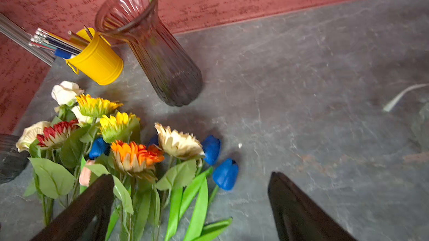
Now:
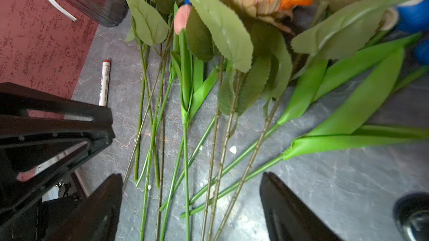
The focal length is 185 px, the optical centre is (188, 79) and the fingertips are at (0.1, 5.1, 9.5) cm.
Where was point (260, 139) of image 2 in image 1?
out of view
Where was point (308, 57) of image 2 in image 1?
[169, 191]
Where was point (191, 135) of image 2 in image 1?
out of view
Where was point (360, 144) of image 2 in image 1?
out of view
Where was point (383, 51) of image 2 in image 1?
[201, 179]
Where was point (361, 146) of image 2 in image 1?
out of view
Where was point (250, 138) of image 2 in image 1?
out of view
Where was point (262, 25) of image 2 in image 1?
[138, 178]
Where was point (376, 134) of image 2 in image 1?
[211, 230]
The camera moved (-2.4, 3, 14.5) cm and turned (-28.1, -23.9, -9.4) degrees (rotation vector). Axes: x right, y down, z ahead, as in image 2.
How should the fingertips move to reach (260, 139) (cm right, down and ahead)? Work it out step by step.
Same point in image 1: out of view, so can't triangulate
Depth by eye ≈ 19.7 cm
Right of the camera ≈ 7.7 cm
Down from the camera ≈ 5.9 cm
From the fingertips = (right, down, depth) − fingertips = (7.7, 5.9, 19.7) − (0.1, 5.1, 9.5) = (7.6, 0.8, 10.2) cm
Between the fingers? no
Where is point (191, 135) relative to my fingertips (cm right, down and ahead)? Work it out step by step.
Same point in image 1: out of view, so can't triangulate
Depth by eye ≈ 27.0 cm
Right of the camera ≈ 0.5 cm
Down from the camera ≈ 7.6 cm
From the fingertips = (right, down, depth) − fingertips = (0.5, 7.6, 27.0) − (0.1, 5.1, 9.5) = (0.4, 2.5, 17.5) cm
Between the fingers? no
